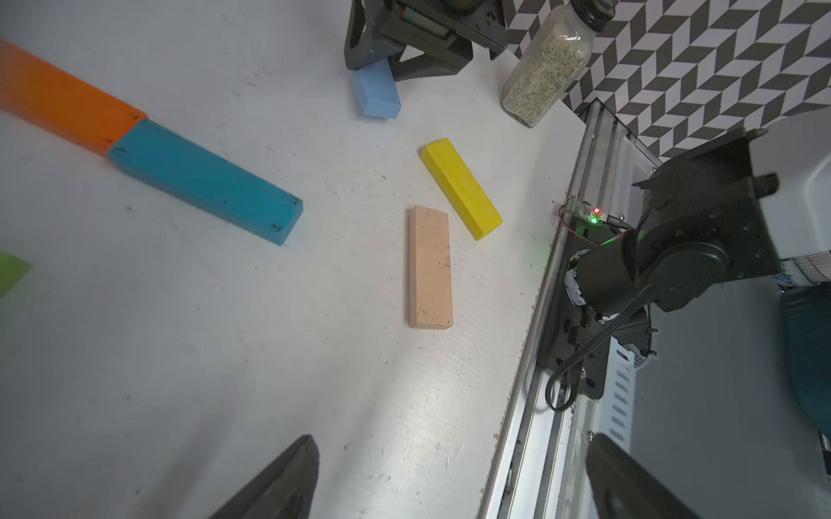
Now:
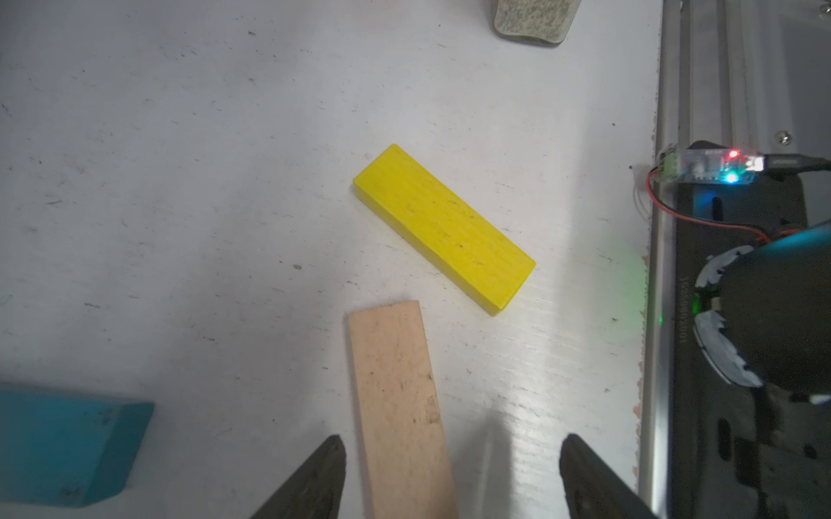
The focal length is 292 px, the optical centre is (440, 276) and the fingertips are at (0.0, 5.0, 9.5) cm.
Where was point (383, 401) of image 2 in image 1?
[426, 248]
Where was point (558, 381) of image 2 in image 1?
[501, 281]
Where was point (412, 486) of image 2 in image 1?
[435, 286]
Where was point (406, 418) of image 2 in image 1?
[435, 260]
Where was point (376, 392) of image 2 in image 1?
[423, 243]
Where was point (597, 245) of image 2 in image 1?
[529, 230]
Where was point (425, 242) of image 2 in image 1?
[454, 190]
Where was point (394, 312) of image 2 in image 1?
[436, 213]
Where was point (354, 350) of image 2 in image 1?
[416, 222]
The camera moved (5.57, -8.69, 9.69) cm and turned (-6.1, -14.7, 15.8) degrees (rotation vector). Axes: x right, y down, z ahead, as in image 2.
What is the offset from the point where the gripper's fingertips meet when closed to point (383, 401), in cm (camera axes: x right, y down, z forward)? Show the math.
In image 1: (426, 248)
Lens distortion: small
With the camera's turn undone = (426, 248) rotated by (6.1, 14.7, -15.8) degrees = (489, 210)
Disparity in y = 210 − 401 = -191 px
Pixels from centre = 210 − 276 = -66 px
Depth = (focal length × move down − pixels from centre × move ahead) ÷ disparity = (292 × (-8.69) − (-66) × 9.69) ÷ (-191) = (-2537.48 − (-639.54)) ÷ (-191) = -1897.94 ÷ (-191) = 9.9 cm
Right of the camera ≈ -2.0 cm
Down from the camera ≈ 4.0 cm
From the fingertips = (right, down, depth) − fingertips = (-2.0, 4.0, 9.9) − (0.0, 5.0, 9.5) = (-2.0, -1.0, 0.4) cm
Is that point where the fingertips would close? maybe
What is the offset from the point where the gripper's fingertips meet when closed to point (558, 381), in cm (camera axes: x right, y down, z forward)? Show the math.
In image 1: (501, 281)
Lens distortion: small
With the camera's turn undone = (501, 281) rotated by (6.1, 14.7, -15.8) degrees = (580, 220)
Disparity in y = 220 − 381 = -161 px
Pixels from centre = 220 − 276 = -56 px
Depth = (focal length × move down − pixels from centre × move ahead) ÷ disparity = (292 × (-8.69) − (-56) × 9.69) ÷ (-161) = (-2537.48 − (-542.64)) ÷ (-161) = -1994.84 ÷ (-161) = 12.4 cm
Right of the camera ≈ 5.0 cm
Down from the camera ≈ 4.1 cm
From the fingertips = (right, down, depth) − fingertips = (5.0, 4.1, 12.4) − (0.0, 5.0, 9.5) = (5.0, -0.9, 2.9) cm
Is that point where the fingertips would close? no
